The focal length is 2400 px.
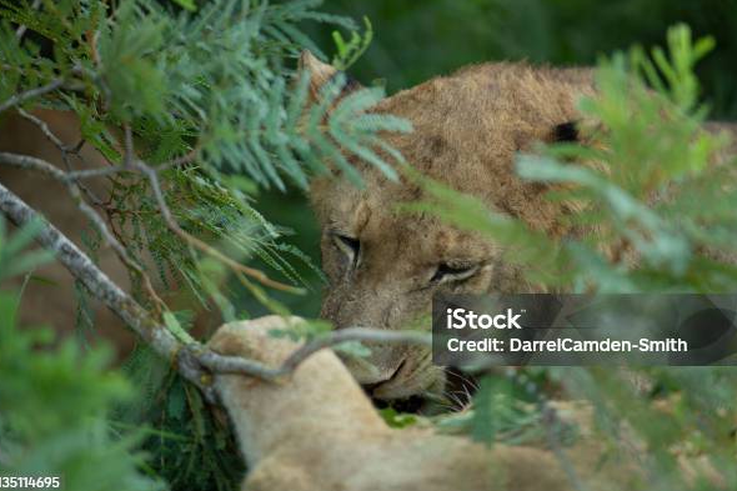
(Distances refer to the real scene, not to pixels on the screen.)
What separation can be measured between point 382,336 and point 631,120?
0.60 meters

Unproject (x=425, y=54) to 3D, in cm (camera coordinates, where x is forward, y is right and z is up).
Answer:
(1561, 37, 124)

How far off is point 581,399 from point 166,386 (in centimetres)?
120

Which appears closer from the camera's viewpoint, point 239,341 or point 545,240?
point 545,240

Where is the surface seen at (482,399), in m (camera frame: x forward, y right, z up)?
(4.35, 0.21, -0.28)

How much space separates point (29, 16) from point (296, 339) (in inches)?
59.4

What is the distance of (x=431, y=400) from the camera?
6.58 meters

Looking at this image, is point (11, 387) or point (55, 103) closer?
point (11, 387)

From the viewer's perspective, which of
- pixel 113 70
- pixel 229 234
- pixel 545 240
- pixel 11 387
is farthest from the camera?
pixel 229 234

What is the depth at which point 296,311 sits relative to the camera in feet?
43.3

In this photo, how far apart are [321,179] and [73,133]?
388 cm

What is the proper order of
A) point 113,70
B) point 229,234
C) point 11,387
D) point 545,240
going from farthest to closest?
point 229,234
point 113,70
point 545,240
point 11,387

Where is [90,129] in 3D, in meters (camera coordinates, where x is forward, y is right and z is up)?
(5.90, -0.68, 0.29)

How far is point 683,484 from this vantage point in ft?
13.4

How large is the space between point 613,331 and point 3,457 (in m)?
1.29

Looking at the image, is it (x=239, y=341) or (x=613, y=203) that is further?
(x=239, y=341)

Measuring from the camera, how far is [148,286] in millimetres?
5116

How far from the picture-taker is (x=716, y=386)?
4.31m

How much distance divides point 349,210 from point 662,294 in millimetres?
2634

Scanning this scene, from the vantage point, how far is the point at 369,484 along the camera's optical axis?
13.6 feet

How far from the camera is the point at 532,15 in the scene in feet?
53.3

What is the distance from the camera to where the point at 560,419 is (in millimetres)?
4388

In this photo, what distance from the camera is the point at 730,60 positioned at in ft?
48.9
